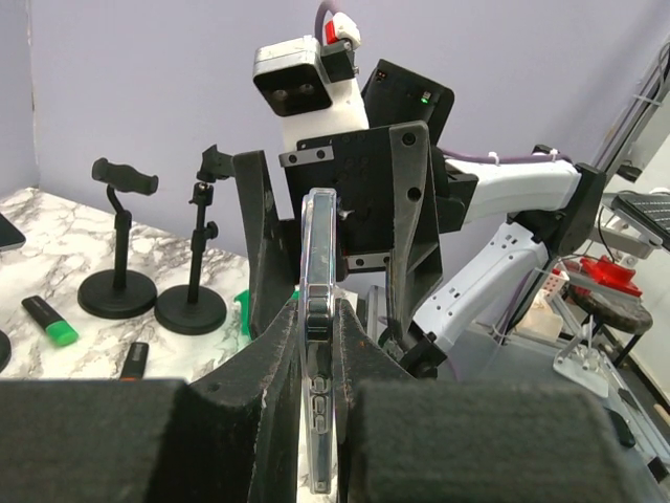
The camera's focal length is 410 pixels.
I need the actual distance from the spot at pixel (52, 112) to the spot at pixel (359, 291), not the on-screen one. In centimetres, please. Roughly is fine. 71 cm
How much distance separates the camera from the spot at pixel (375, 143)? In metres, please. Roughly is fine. 0.26 m
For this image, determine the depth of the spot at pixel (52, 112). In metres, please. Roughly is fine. 0.79 m
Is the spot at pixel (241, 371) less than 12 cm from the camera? yep
